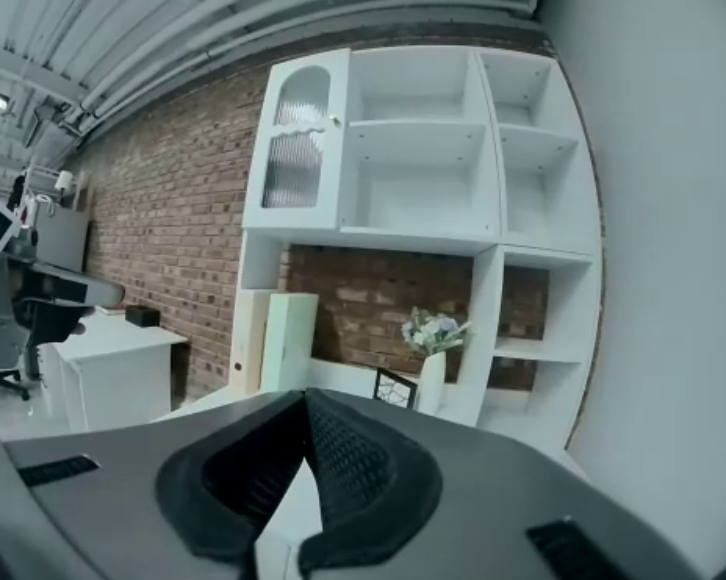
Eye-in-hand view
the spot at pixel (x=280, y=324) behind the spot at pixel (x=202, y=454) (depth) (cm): 56.0
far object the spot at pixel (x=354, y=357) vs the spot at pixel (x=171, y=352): spot at pixel (x=171, y=352)
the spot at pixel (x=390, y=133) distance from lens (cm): 62.6
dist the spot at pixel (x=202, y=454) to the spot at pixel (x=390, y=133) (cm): 77.7
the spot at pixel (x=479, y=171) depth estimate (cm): 64.9
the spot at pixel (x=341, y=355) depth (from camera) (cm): 91.6
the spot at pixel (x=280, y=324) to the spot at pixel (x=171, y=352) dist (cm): 99.2
